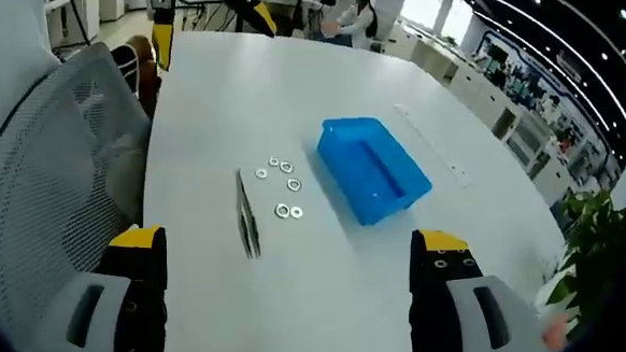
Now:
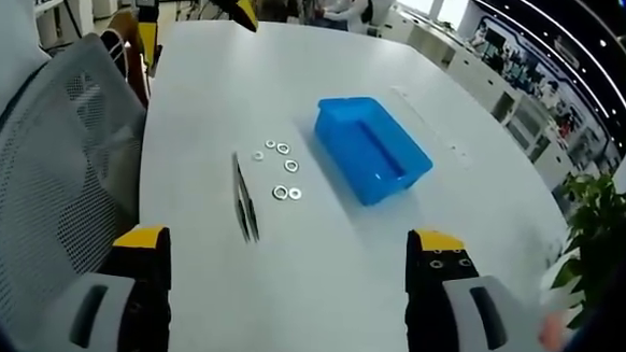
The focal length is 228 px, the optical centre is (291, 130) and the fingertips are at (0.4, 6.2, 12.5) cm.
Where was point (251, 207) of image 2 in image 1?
[254, 224]
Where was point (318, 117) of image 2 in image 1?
[322, 137]
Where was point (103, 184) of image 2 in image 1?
[108, 191]
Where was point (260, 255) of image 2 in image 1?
[260, 271]
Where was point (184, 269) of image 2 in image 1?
[185, 281]
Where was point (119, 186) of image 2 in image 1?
[122, 193]
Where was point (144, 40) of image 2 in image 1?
[160, 41]
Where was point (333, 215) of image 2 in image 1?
[333, 234]
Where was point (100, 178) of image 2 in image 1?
[106, 184]
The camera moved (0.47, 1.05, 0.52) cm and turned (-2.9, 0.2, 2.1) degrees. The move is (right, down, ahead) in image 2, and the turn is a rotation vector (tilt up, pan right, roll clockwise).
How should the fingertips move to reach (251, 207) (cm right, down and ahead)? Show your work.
In image 1: (254, 224)
Lens distortion: small
Without the rotation = (254, 224) rotated by (2.9, -0.2, -2.1) degrees = (257, 212)
Disparity in x = 257 - 251 = 6 px, too small to triangulate
Depth ≈ 24.8 cm
Right of the camera ≈ -4.5 cm
Down from the camera ≈ 8.9 cm
From the fingertips = (right, down, depth) - fingertips = (-4.5, 8.9, 24.8) - (0.4, 6.2, 12.5) = (-4.9, 2.7, 12.3) cm
If I closed now, would that point be between the fingertips? no
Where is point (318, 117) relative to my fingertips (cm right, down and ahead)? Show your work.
In image 1: (322, 137)
Lens distortion: small
Without the rotation = (322, 137) rotated by (2.9, -0.2, -2.1) degrees = (321, 124)
Disparity in y = 124 - 117 = 7 px, too small to triangulate
Depth ≈ 35.5 cm
Right of the camera ≈ 4.4 cm
Down from the camera ≈ -1.9 cm
From the fingertips = (right, down, depth) - fingertips = (4.4, -1.9, 35.5) - (0.4, 6.2, 12.5) = (4.0, -8.1, 23.0) cm
If I closed now, would that point be between the fingertips? no
